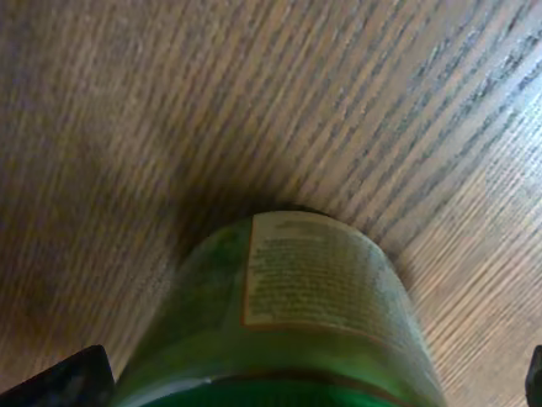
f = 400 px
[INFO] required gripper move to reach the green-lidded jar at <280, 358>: 1 cm left; 3 cm up; 3 cm back
